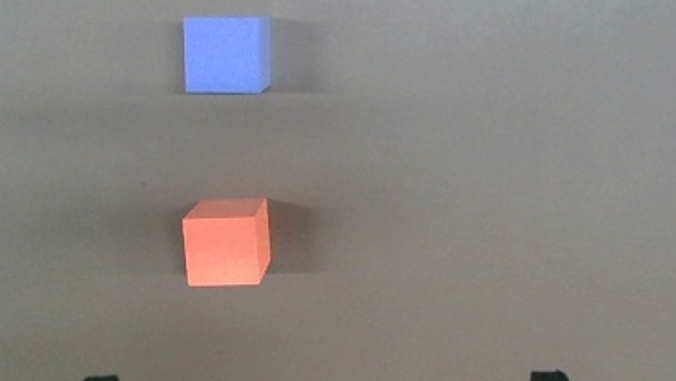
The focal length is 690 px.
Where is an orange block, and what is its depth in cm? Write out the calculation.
Position in the image: (222, 229)
Edge pixels: (227, 199), (227, 285)
Size in the image = 285 - 199 = 86 px
Actual size: about 7.5 cm
Depth = focal length * actual size / size in the image = 690 * 7.5 / 86 = 60.2 cm
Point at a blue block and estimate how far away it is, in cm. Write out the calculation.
Position in the image: (228, 49)
Edge pixels: (226, 91), (228, 18)
Size in the image = sqrt((228 - 226)^2 + (91 - 18)^2) = 73 px
Actual size: about 5.8 cm
Depth = focal length * actual size / size in the image = 690 * 5.8 / 73 = 54.8 cm
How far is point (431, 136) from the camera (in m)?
0.62
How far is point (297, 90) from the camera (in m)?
0.61
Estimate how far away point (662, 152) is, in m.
0.62
